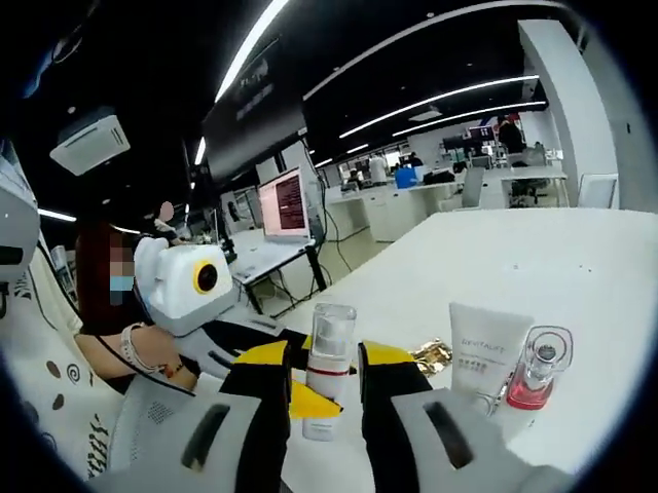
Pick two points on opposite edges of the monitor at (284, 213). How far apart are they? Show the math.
True size ≈ 22.2 cm
Edge pixels: (278, 176), (288, 237)
Size in the image = √((288 − 278)² + (237 − 176)²) = 62 px
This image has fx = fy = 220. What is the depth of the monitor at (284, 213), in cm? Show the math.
Depth = focal length × true size / size in the image = 220 × 22.2 / 62 = 78.8 cm
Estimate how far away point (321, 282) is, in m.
0.899
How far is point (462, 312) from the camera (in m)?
0.114
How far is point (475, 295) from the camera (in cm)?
36.5
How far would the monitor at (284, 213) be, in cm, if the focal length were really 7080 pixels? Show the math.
Depth = focal length × true size / size in the image = 7080 × 22.2 / 62 = 2535.1 cm
